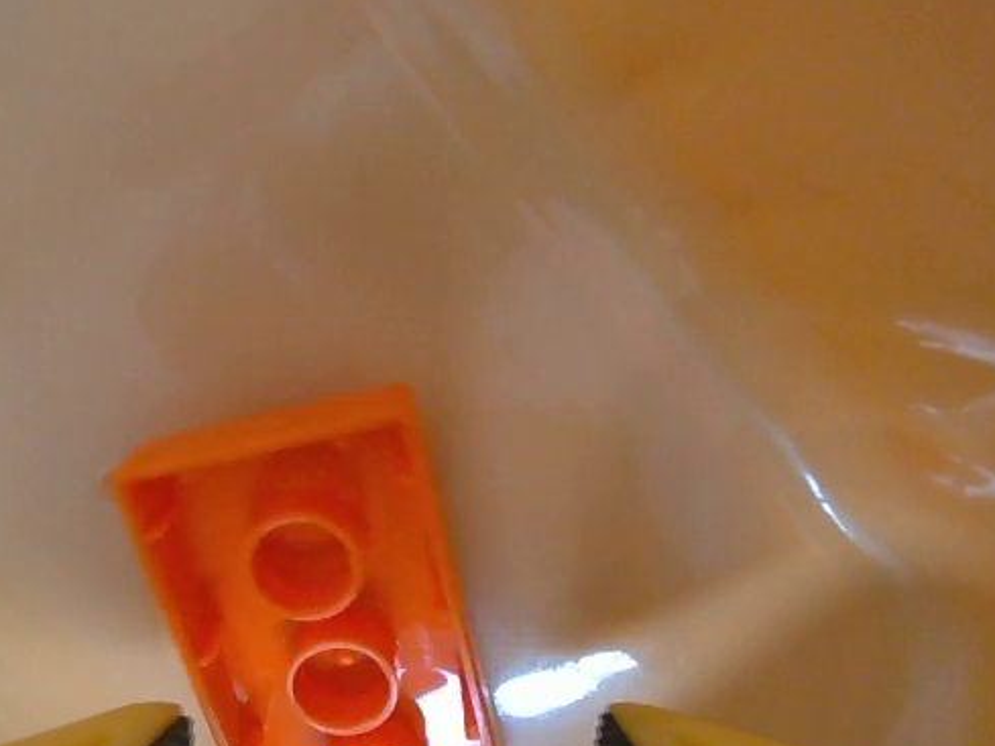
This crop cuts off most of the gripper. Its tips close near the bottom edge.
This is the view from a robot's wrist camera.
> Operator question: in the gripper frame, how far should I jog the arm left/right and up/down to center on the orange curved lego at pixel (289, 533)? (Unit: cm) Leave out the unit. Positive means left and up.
(1.2, 2.3)
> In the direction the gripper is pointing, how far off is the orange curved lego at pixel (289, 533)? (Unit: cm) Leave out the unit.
0.9
